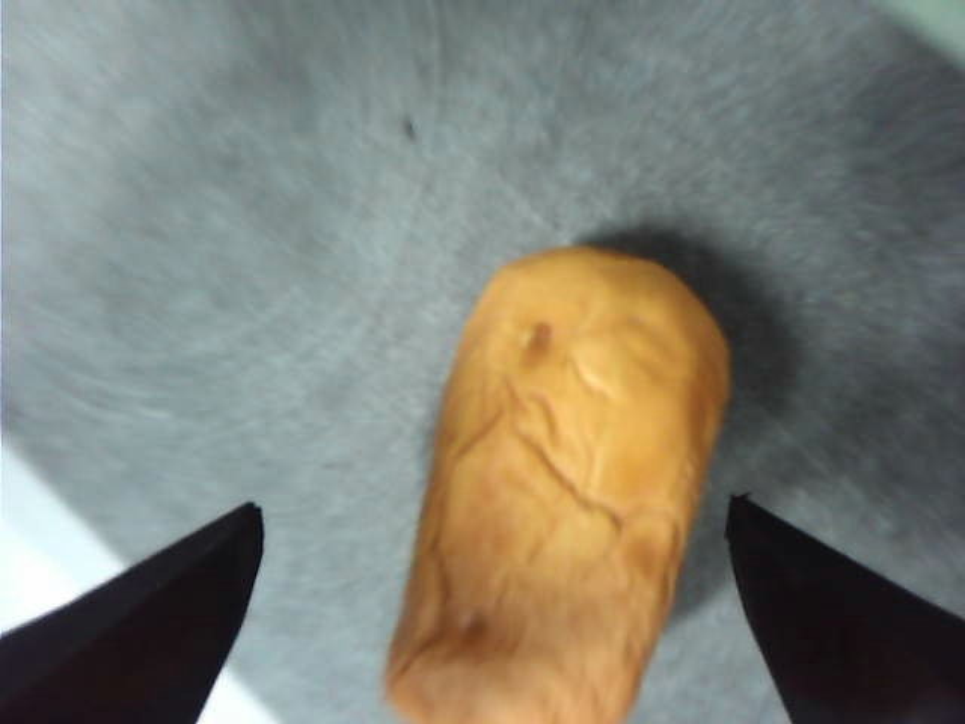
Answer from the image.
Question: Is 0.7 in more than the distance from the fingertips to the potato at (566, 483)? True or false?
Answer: false

